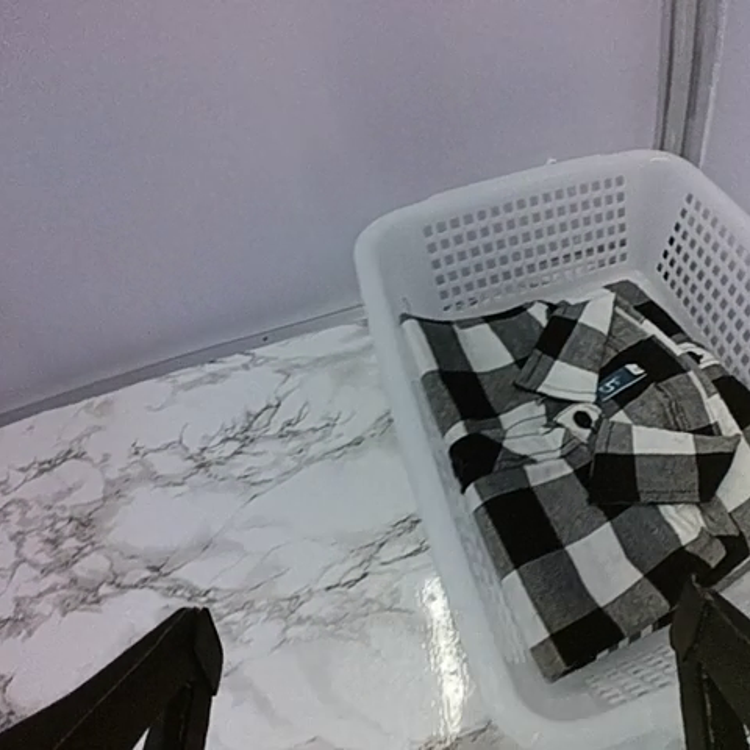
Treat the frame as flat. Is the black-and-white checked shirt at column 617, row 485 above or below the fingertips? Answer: The black-and-white checked shirt at column 617, row 485 appears above the fingertips in the frame.
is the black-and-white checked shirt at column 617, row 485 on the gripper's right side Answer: Yes
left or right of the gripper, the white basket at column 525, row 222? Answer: Right.
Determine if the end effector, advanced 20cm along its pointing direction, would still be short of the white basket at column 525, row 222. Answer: Yes
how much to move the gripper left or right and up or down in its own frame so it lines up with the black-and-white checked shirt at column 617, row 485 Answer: Shift 11cm to the right and 10cm down.
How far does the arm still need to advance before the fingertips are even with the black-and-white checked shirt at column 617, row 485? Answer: 18cm more.
